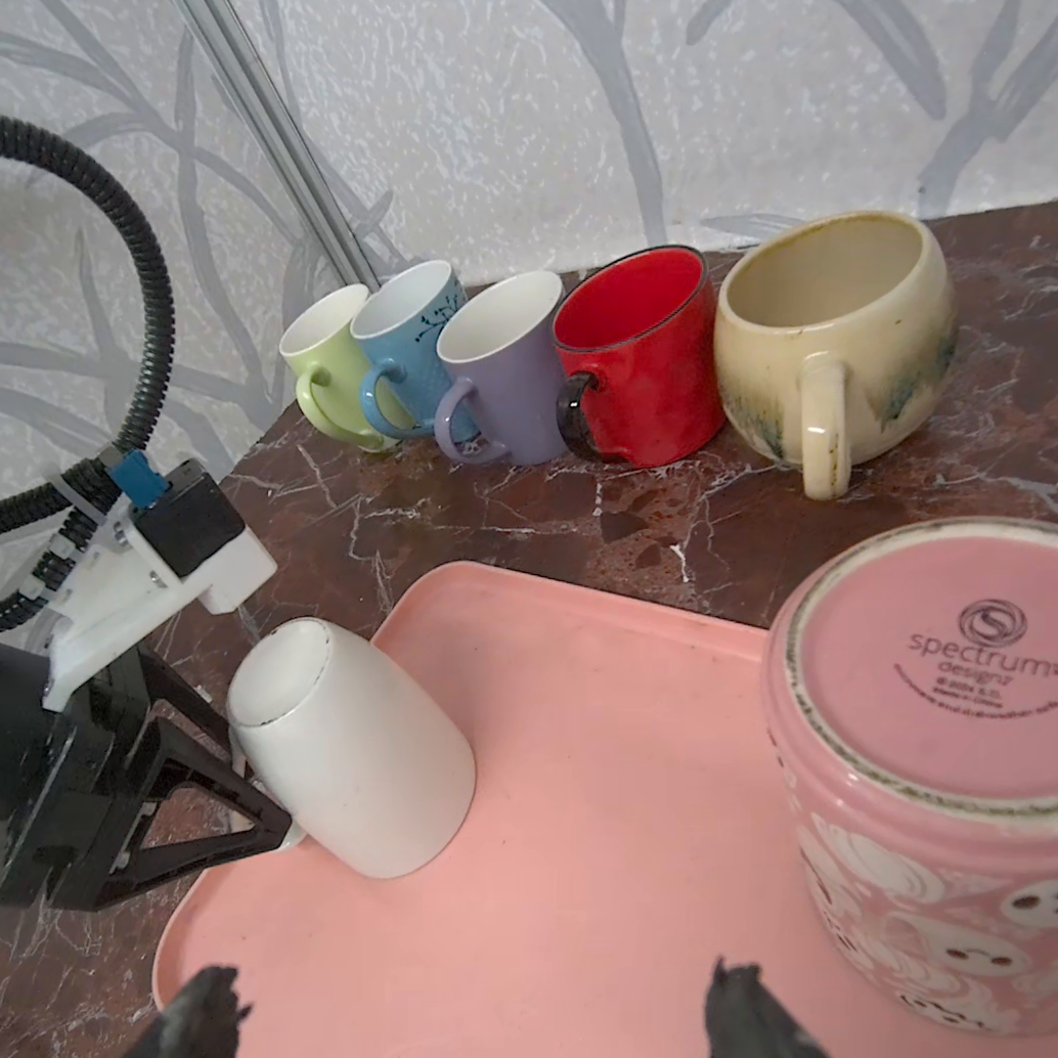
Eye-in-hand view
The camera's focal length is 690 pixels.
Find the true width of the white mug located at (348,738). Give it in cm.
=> 7.4
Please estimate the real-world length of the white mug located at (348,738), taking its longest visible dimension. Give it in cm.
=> 11.9
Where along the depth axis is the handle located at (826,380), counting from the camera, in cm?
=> 28.3
